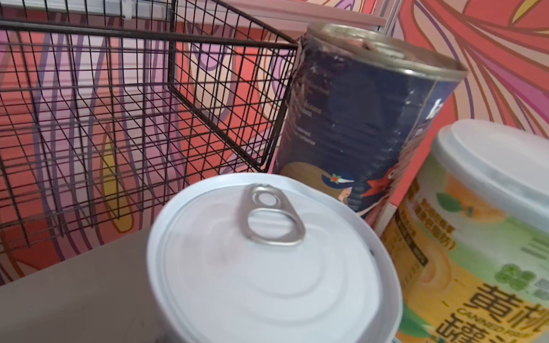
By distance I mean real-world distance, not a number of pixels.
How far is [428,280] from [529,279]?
1.23 inches

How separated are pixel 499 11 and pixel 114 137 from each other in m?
0.54

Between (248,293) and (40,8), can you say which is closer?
(248,293)

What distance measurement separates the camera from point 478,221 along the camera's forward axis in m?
0.11

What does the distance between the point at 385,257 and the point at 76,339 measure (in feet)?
0.39

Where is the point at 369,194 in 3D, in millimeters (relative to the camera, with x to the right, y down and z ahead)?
(46, 11, 146)

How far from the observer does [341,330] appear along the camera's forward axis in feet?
0.22

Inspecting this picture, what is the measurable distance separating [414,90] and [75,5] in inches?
9.23

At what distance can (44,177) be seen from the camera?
0.28m

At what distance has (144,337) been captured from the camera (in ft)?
0.37

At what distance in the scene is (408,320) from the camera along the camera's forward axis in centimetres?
13.4

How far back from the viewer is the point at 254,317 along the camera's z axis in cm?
6.5

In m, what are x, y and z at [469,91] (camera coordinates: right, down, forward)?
(0.302, -0.114, 0.493)

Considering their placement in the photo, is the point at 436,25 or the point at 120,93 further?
the point at 436,25

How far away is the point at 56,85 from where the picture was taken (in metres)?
0.26

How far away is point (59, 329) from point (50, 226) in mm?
263

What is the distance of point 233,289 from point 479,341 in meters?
0.11

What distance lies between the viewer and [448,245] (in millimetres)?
117

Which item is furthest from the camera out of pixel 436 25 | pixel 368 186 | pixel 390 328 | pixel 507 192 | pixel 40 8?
pixel 436 25

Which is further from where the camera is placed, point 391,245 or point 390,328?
point 391,245

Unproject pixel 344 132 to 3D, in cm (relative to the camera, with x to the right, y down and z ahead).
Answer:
(3.1, -1.6, 13.4)

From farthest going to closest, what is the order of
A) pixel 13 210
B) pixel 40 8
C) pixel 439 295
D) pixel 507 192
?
pixel 13 210 > pixel 40 8 > pixel 439 295 > pixel 507 192

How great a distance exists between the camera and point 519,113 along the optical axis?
456 millimetres
